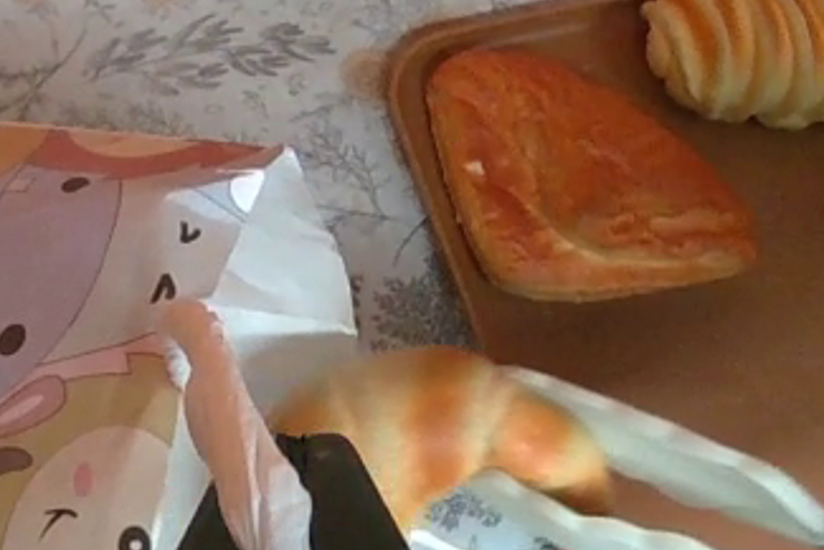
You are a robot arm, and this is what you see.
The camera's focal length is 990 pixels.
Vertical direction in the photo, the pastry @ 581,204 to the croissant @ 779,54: up.
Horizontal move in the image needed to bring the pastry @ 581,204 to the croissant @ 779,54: right.
